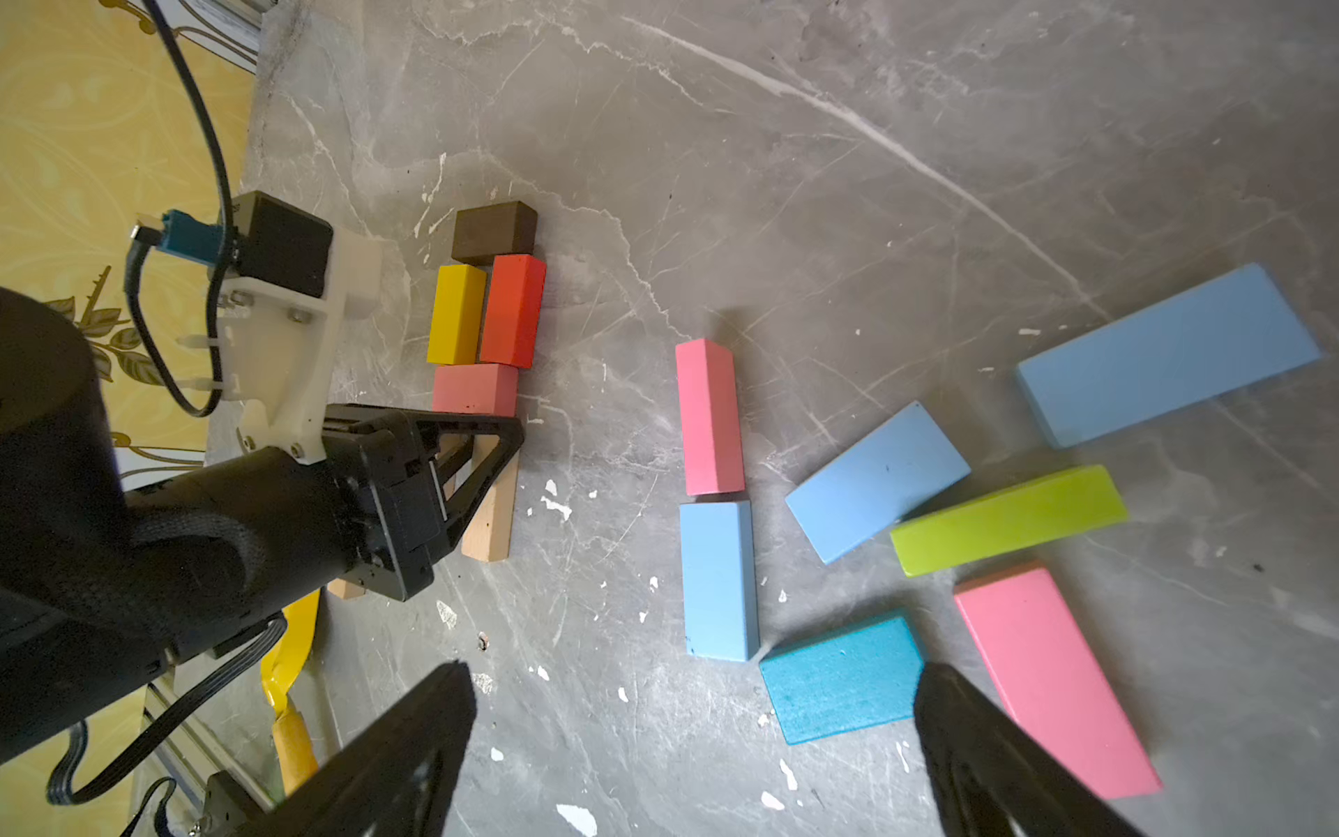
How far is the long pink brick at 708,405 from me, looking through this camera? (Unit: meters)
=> 0.19m
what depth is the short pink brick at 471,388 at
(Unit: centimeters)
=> 28cm
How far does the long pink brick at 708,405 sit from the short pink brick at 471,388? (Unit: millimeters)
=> 166mm
